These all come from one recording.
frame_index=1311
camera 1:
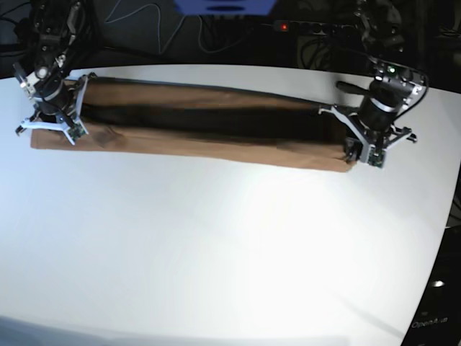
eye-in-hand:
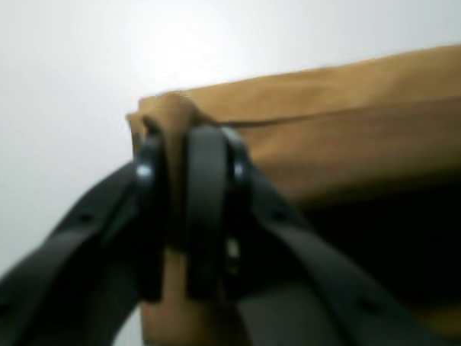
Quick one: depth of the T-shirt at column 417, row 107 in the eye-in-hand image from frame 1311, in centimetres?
about 19.3cm
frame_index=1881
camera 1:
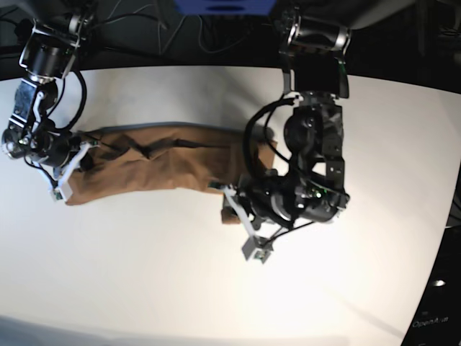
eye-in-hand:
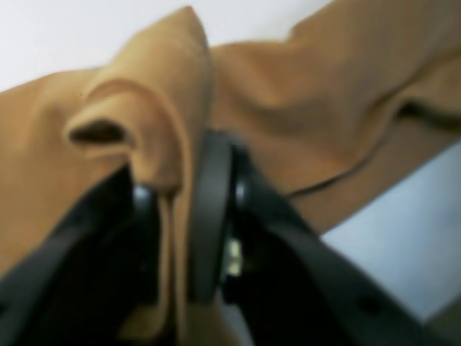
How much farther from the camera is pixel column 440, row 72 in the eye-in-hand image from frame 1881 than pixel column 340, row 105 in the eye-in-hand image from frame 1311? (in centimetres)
6.0cm
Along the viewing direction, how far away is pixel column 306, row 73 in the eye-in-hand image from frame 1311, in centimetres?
about 20.5cm
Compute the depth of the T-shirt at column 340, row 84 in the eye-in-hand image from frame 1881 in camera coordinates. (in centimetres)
about 22.4cm
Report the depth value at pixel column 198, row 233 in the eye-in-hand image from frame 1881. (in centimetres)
about 9.6cm
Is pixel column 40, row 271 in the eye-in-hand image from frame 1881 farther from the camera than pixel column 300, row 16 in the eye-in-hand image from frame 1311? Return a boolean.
false
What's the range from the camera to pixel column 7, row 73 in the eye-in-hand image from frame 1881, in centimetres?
about 18.5cm
